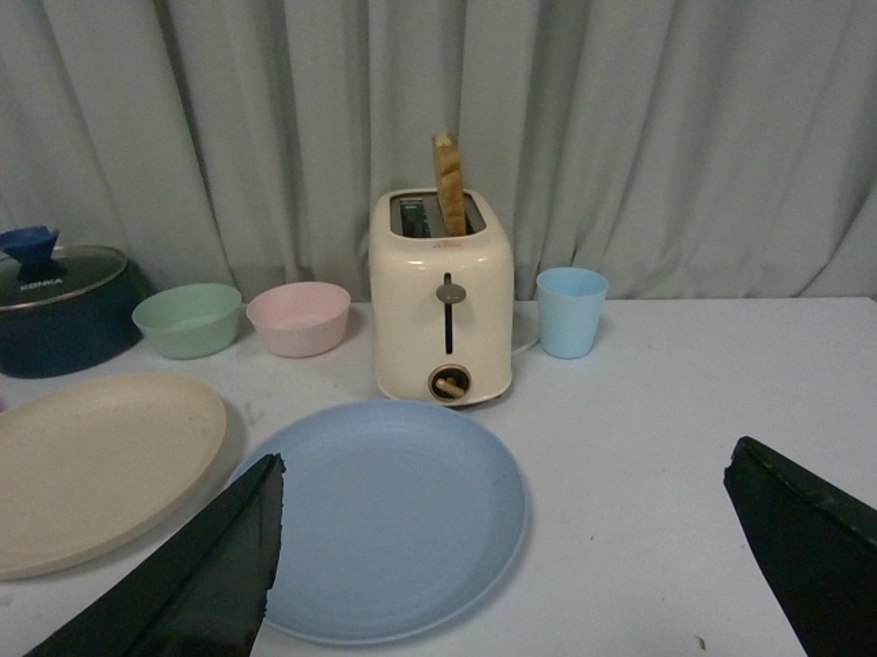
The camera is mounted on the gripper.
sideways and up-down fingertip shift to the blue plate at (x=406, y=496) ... left 1.4 inches, down 10.2 inches
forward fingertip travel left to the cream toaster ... 13.3 inches
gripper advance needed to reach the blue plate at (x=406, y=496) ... 9.3 inches
